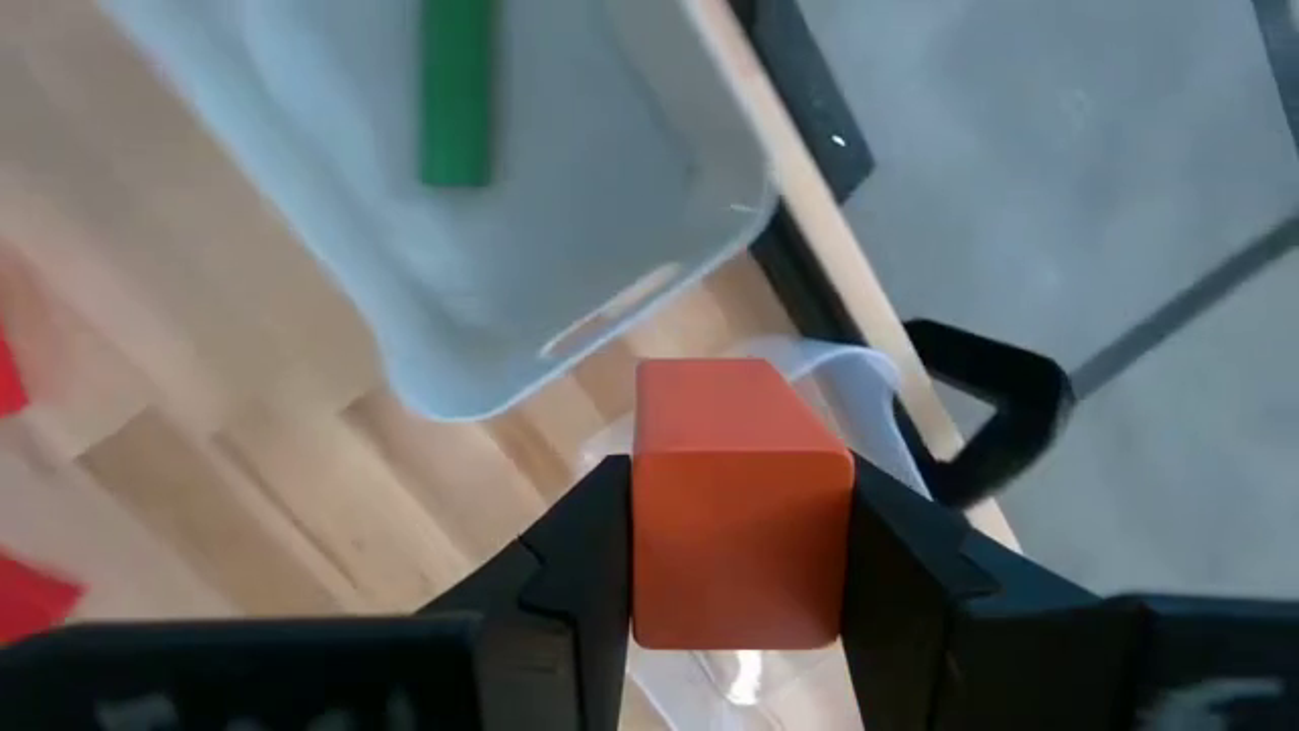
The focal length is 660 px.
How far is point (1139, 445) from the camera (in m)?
1.47
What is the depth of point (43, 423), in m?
0.26
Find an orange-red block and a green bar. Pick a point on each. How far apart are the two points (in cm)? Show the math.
Orange-red block: pixel (741, 466), depth: about 8.8 cm
Green bar: pixel (457, 49), depth: about 24.0 cm
Difference in the image plane: about 15.6 cm
Depth difference = 24.0 - 8.8 = 15.2 cm
Distance = sqrt(difference in the image plane^2 + depth difference^2) = sqrt(15.6^2 + 15.2^2) = 21.8 cm
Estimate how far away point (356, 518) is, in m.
0.29
